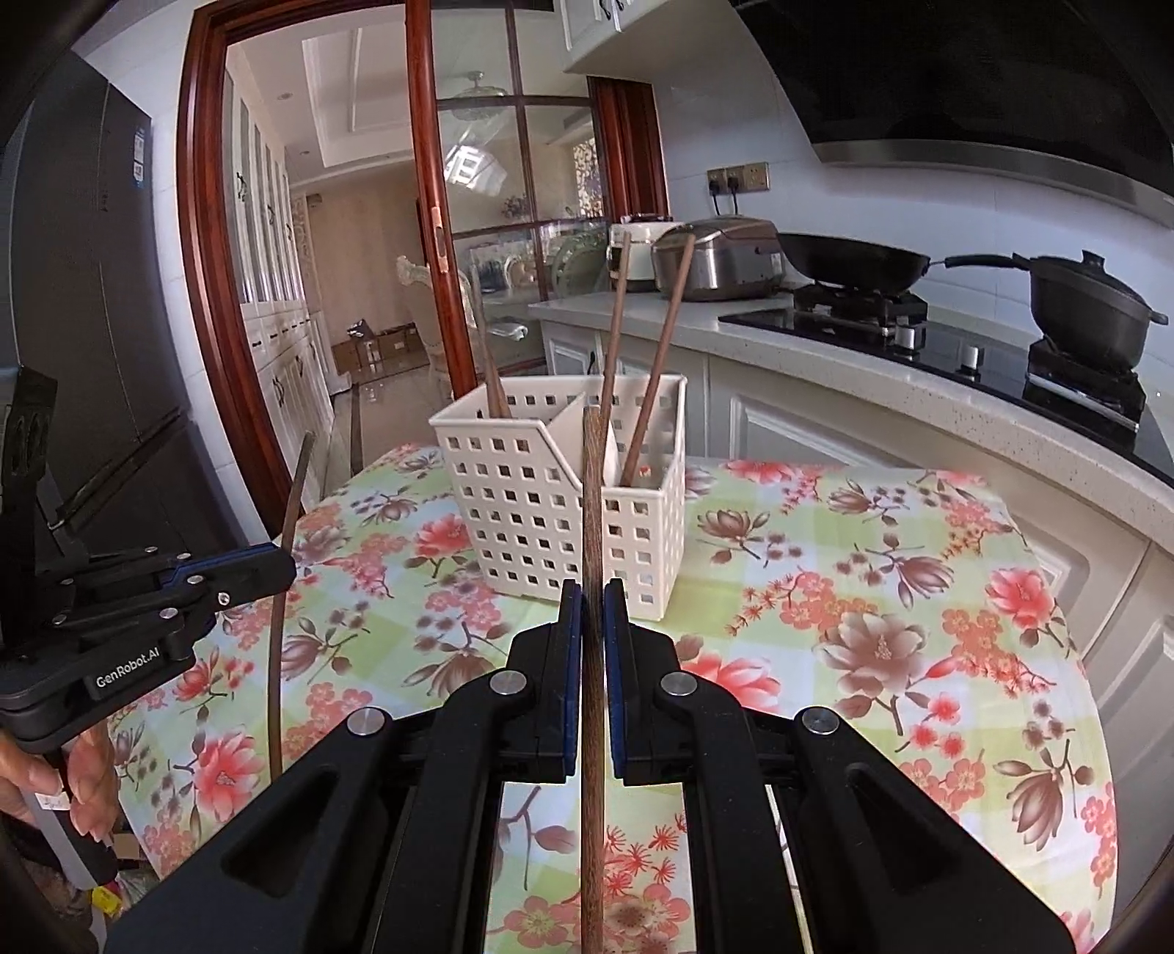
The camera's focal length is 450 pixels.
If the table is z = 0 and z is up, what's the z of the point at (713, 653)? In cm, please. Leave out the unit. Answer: 0.0
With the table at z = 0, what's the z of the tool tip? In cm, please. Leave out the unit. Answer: 14.3
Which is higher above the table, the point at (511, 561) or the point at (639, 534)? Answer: point at (639, 534)
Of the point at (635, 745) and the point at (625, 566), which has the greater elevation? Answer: point at (635, 745)
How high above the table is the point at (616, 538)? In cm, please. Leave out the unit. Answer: 7.2
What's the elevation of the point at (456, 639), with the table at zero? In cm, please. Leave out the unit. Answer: 0.0
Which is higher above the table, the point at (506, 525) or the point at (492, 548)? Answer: point at (506, 525)
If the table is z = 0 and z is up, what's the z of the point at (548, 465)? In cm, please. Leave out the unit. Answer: 12.1
